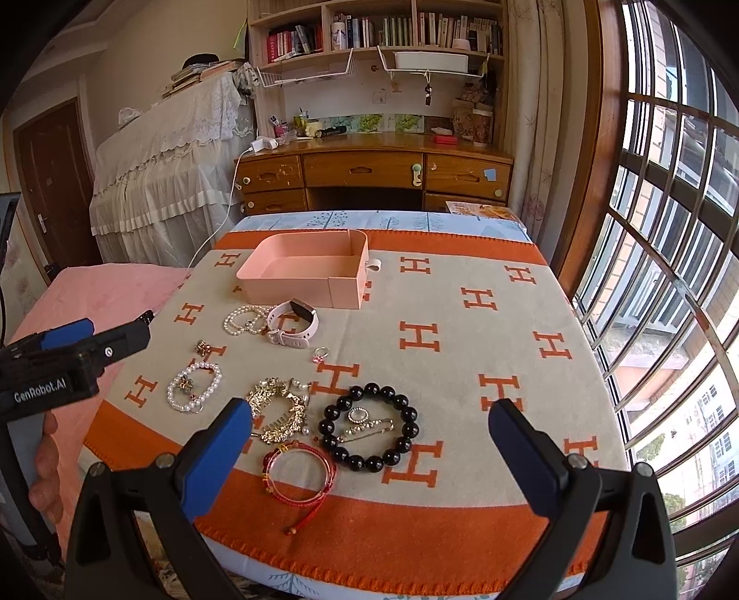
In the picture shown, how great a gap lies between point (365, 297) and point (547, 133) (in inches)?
36.66

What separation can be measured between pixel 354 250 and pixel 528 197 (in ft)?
2.793

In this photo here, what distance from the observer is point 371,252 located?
46.3cm

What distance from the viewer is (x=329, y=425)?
0.240 meters

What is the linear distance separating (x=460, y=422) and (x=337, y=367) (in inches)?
5.50

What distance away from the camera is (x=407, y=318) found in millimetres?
348

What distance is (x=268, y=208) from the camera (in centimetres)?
118.5

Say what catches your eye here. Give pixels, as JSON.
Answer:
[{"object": "black bead bracelet", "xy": [370, 427]}, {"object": "empty pink box", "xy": [305, 273]}, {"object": "red cord bracelet", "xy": [298, 471]}]

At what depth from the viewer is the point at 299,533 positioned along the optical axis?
0.175m

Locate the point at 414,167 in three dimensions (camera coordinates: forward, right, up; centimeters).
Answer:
(95.0, 16.4, 56.7)

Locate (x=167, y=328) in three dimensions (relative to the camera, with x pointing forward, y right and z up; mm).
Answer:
(356, -314, -16)

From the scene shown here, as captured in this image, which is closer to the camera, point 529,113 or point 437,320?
point 437,320

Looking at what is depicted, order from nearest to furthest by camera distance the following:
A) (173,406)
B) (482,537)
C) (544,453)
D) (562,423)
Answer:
1. (544,453)
2. (482,537)
3. (562,423)
4. (173,406)

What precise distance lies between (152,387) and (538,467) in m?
0.399

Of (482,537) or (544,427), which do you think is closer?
(482,537)

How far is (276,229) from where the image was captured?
56.2 cm

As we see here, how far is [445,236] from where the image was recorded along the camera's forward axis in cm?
49.7

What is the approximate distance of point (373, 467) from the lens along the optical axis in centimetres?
21.1
